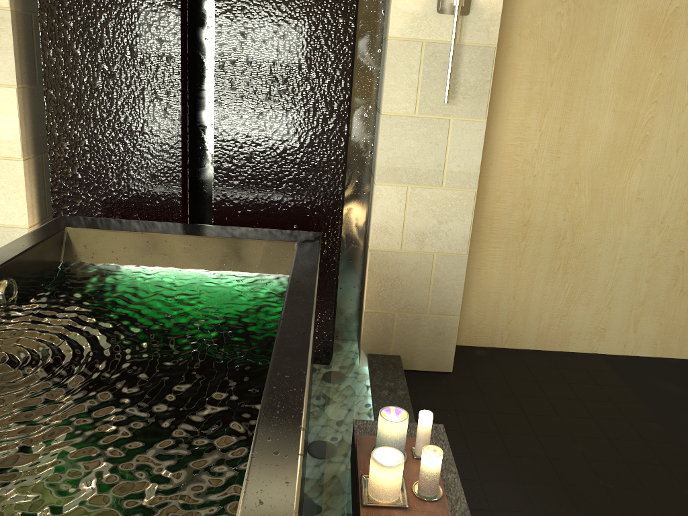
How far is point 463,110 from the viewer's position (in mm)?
2586

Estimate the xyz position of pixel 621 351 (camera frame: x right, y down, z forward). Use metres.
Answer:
(1.53, 0.56, 3.29)

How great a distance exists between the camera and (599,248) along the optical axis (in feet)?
10.2

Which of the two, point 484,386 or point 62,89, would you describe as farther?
point 484,386

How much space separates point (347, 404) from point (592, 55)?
2.00 m

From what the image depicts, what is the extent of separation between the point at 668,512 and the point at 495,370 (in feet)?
3.43

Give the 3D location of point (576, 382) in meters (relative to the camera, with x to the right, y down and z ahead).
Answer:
(1.15, 0.66, 2.95)

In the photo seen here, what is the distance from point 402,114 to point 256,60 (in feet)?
2.18

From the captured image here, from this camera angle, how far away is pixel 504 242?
3.10m

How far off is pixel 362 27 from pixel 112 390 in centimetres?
203

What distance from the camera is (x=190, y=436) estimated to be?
1.26 meters

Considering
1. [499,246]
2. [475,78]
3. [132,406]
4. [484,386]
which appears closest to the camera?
[132,406]

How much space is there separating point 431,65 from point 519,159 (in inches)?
29.6

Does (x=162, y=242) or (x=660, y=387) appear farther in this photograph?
(x=660, y=387)

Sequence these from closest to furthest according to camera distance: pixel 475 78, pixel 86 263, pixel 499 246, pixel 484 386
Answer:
pixel 86 263 < pixel 475 78 < pixel 484 386 < pixel 499 246

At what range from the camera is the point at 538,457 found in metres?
2.34

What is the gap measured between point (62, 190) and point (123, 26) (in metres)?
0.78

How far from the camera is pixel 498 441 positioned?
242 centimetres

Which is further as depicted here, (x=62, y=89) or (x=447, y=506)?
(x=62, y=89)

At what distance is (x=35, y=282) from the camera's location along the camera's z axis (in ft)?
6.62

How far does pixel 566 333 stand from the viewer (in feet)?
10.7

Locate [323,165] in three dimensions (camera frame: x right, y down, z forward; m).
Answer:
(-0.09, -0.37, 2.66)

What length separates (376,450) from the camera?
1.72 meters
